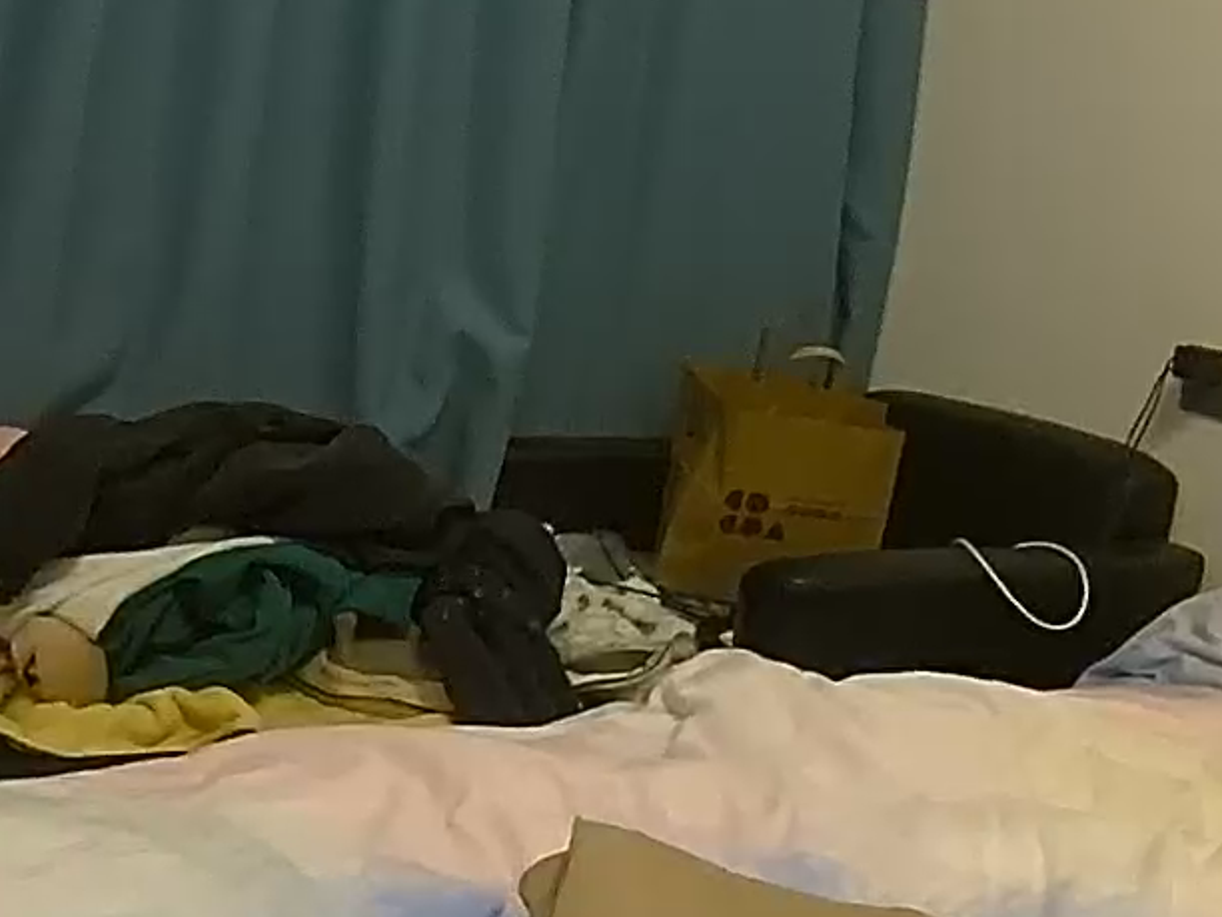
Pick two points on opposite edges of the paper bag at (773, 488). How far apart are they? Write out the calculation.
Real span ~ 31.1 cm
Edge pixels: (669, 474), (888, 505)
Span in pixels = sqrt((888 - 669)**2 + (505 - 474)**2) = 221 px
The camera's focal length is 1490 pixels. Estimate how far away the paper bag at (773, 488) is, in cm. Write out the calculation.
Depth = focal length * real span / span in pixels = 1490 * 31.1 / 221 = 209.7 cm
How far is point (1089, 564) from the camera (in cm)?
169.2
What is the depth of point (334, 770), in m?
0.878
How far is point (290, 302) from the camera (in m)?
1.901
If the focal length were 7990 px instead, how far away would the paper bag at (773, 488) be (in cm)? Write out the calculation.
Depth = focal length * real span / span in pixels = 7990 * 31.1 / 221 = 1124.4 cm
